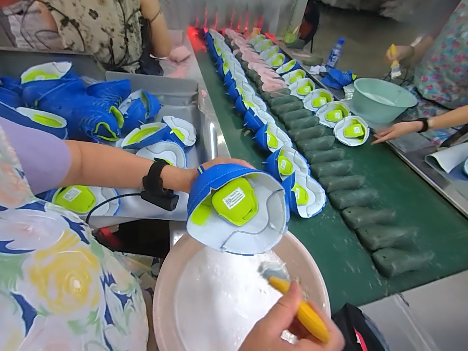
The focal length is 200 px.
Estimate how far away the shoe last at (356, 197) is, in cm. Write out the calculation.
Edge pixels: (330, 202), (378, 193)
True size ≈ 17.5 cm
Size in the image = sqrt((378 - 330)^2 + (202 - 193)^2) = 49 px
Distance = focal length * true size / size in the image = 200 * 17.5 / 49 = 71.4 cm
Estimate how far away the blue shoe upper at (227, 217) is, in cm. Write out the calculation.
Edge pixels: (187, 209), (288, 209)
True size ≈ 17.8 cm
Size in the image = 288 - 187 = 101 px
Distance = focal length * true size / size in the image = 200 * 17.8 / 101 = 35.2 cm
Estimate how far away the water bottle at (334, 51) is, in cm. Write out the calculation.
Edge pixels: (343, 37), (328, 67)
True size ≈ 24.0 cm
Size in the image = sqrt((343 - 328)^2 + (67 - 37)^2) = 34 px
Distance = focal length * true size / size in the image = 200 * 24.0 / 34 = 141.2 cm
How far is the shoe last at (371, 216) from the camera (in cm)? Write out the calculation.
Edge pixels: (344, 220), (393, 210)
True size ≈ 17.0 cm
Size in the image = sqrt((393 - 344)^2 + (220 - 210)^2) = 50 px
Distance = focal length * true size / size in the image = 200 * 17.0 / 50 = 68.0 cm
